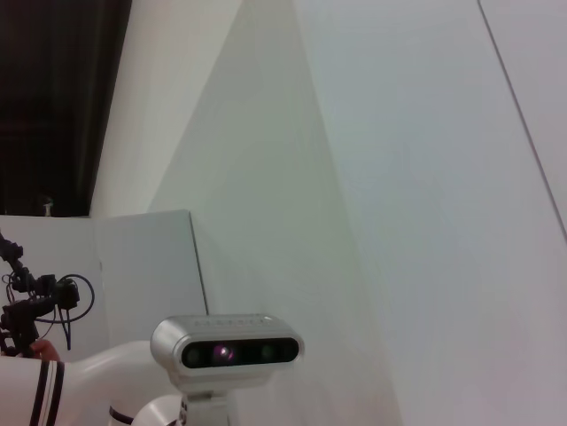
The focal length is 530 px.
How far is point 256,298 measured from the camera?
177.6 centimetres

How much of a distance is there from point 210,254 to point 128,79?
5.633 ft

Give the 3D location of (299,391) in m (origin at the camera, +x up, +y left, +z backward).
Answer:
(-0.505, -0.030, -1.537)

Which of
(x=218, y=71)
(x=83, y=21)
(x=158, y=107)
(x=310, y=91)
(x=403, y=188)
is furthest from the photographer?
(x=83, y=21)

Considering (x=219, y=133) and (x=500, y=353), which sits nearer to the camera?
(x=500, y=353)

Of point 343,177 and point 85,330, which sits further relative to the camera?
point 85,330

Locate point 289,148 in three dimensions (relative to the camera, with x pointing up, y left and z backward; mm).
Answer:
(184, 1, -1498)

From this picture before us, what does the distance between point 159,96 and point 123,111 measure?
920 millimetres

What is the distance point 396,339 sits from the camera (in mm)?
844

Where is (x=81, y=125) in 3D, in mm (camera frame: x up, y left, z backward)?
(726, 1695, -4418)

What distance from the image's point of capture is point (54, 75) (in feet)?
12.88

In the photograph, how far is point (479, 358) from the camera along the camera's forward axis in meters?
0.69

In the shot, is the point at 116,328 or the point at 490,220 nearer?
the point at 490,220

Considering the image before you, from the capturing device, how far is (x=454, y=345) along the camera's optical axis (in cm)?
73.2

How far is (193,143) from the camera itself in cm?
226.2

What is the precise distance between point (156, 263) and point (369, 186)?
60.66 inches

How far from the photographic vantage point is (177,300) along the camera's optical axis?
2.21 m

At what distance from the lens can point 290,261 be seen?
1544mm

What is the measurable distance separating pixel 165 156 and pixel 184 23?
0.67 meters

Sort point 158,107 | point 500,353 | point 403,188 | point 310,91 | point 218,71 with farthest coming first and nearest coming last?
1. point 158,107
2. point 218,71
3. point 310,91
4. point 403,188
5. point 500,353

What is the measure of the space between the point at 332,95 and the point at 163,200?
6.264 feet

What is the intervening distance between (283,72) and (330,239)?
49.5 cm

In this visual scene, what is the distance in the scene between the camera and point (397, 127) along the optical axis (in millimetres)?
828
